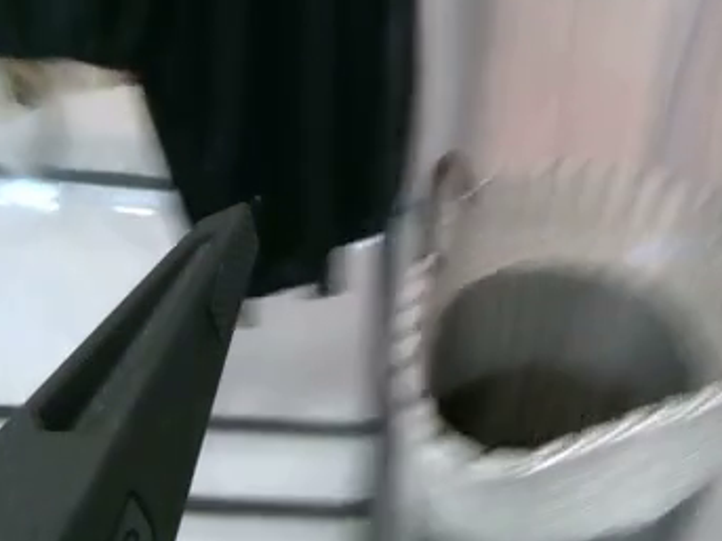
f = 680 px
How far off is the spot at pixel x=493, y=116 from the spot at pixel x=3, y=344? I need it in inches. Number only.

38.7

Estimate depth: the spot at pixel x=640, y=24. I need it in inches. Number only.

49.5

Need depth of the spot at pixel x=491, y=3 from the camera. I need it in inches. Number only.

50.3

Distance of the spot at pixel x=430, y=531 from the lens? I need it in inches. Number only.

25.8

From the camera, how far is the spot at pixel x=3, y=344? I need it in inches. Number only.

46.6

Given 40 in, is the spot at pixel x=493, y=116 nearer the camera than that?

No

